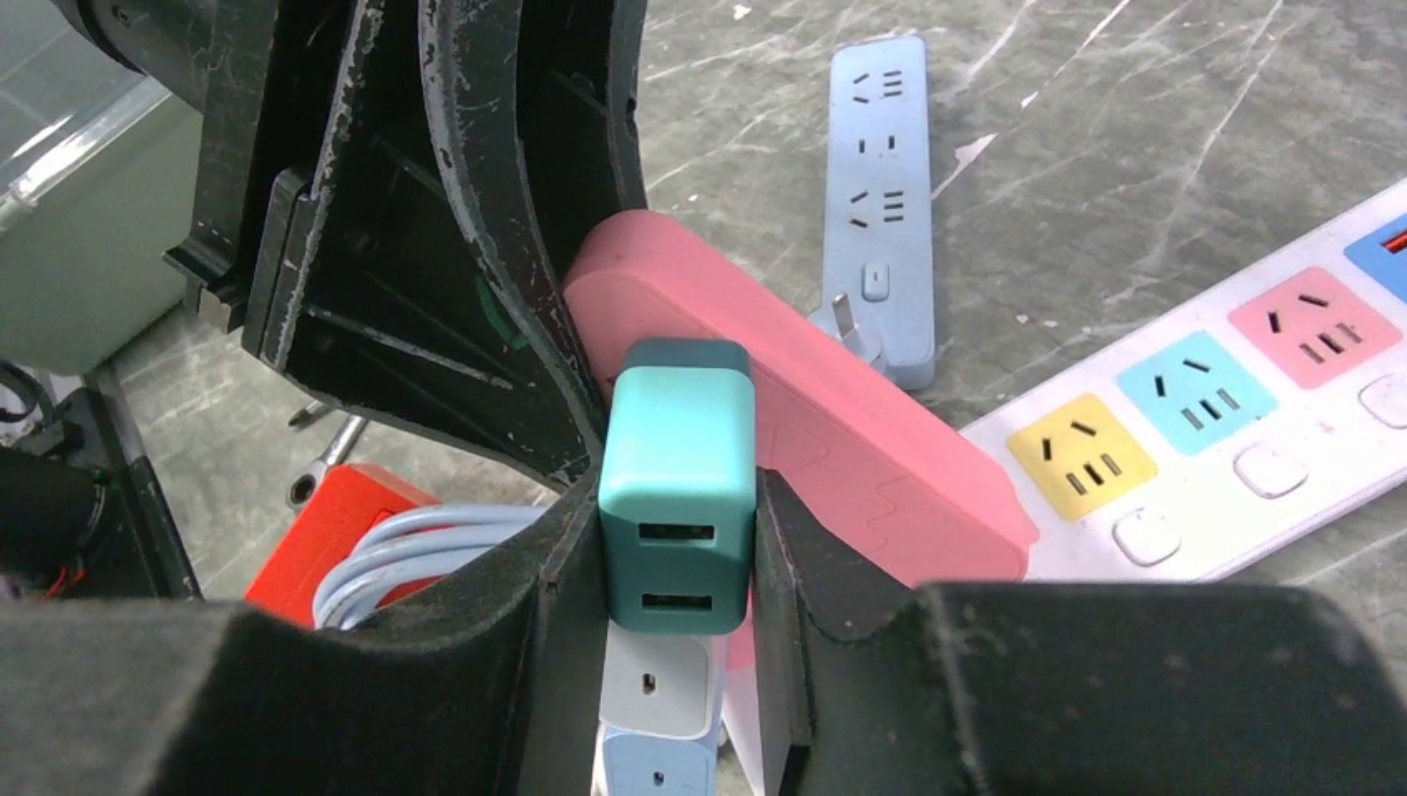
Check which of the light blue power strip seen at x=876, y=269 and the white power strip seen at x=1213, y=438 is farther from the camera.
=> light blue power strip
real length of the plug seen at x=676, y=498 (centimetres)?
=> 5.6
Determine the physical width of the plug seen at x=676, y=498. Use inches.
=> 1.0
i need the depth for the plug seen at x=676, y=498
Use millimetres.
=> 115
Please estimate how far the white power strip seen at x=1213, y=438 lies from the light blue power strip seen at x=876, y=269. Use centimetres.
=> 12.9
